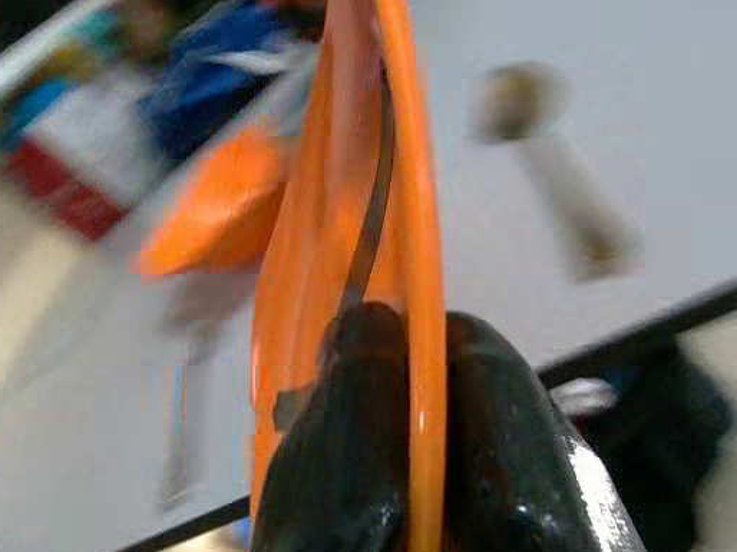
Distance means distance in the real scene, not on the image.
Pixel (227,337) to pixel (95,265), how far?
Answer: about 0.618 m
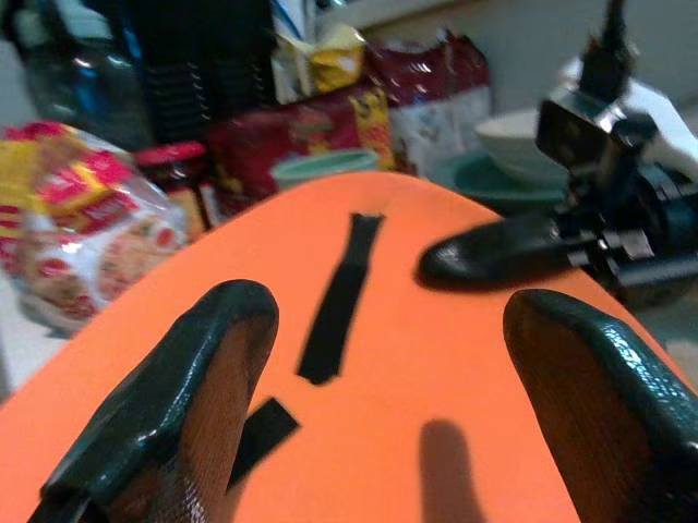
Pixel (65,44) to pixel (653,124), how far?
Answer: about 0.423 m
